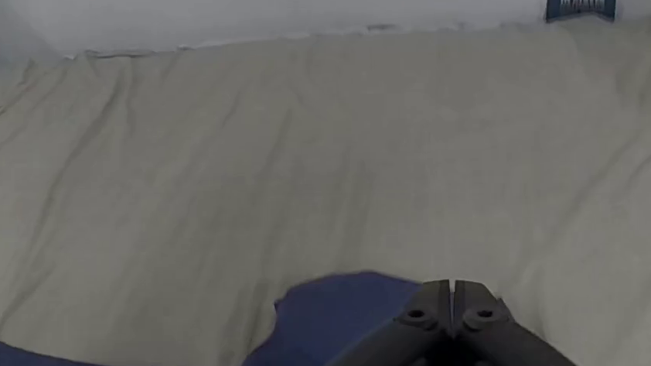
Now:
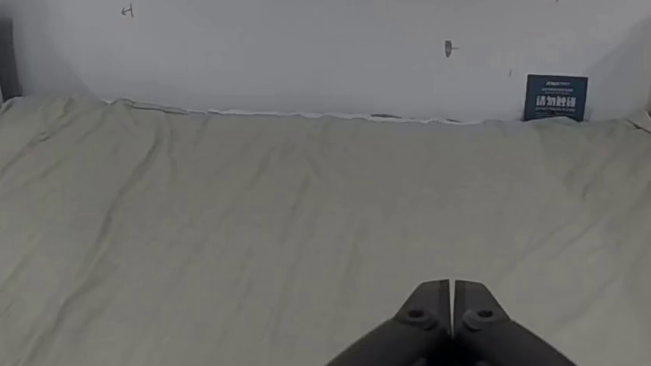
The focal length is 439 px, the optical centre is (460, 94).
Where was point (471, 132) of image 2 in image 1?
[488, 38]
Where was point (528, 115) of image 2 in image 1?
[551, 15]
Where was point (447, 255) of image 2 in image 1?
[481, 196]
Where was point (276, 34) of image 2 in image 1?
out of view
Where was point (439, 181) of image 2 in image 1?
[458, 99]
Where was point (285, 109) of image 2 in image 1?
[267, 34]
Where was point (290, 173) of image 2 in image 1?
[269, 107]
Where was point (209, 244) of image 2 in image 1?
[165, 216]
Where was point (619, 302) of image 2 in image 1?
out of view
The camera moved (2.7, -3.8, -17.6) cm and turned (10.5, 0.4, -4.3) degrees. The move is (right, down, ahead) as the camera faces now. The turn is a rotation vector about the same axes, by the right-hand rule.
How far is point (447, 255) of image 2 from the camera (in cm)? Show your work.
Match in image 1: (481, 196)
Lens distortion: too large to triangulate
Depth: about 58.1 cm
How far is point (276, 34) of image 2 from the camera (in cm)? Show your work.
Match in image 1: out of view, so can't triangulate
Depth: about 110.1 cm
